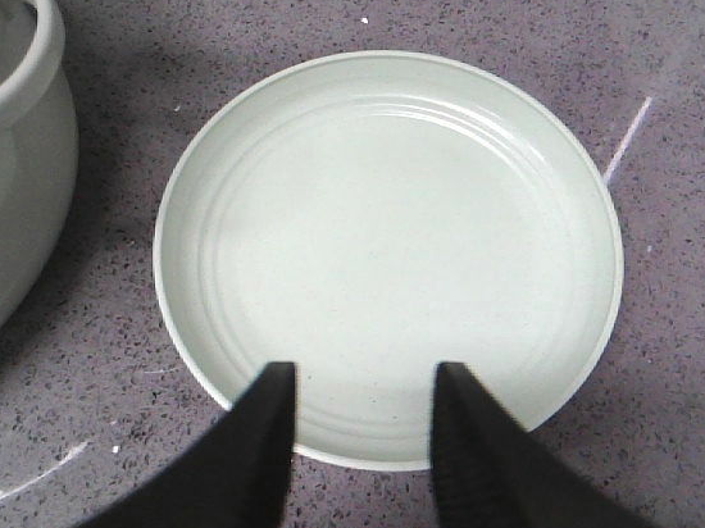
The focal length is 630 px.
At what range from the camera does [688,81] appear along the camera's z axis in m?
0.345

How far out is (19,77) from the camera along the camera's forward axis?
0.604ft

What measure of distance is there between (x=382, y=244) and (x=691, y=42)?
8.68 inches

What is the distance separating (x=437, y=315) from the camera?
0.279m

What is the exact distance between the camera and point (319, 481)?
0.769 ft

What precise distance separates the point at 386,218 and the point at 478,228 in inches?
1.70

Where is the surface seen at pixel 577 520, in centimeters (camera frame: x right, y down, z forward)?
(2.5, 2.8, 7.1)

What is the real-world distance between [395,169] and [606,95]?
0.418 feet

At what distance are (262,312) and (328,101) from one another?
0.363 feet

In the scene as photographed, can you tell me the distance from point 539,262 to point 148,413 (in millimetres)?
179

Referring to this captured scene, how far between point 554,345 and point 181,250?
0.161 metres

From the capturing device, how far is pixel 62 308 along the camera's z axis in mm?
288

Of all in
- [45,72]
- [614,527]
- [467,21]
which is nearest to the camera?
[614,527]

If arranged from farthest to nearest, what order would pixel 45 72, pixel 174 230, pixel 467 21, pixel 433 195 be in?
pixel 467 21
pixel 433 195
pixel 174 230
pixel 45 72

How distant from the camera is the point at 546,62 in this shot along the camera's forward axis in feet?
1.153

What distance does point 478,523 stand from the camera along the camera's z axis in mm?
70

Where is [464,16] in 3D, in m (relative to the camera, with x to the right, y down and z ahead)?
(0.065, -0.143, 0.366)

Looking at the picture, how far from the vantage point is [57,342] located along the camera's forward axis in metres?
0.281

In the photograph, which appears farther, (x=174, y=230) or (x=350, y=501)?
(x=174, y=230)

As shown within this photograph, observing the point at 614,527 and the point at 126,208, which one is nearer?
the point at 614,527

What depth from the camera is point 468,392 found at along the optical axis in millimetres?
102

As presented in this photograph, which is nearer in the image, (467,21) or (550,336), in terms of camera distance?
(550,336)

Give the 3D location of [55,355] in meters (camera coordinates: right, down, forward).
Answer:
(-0.126, 0.039, 0.278)
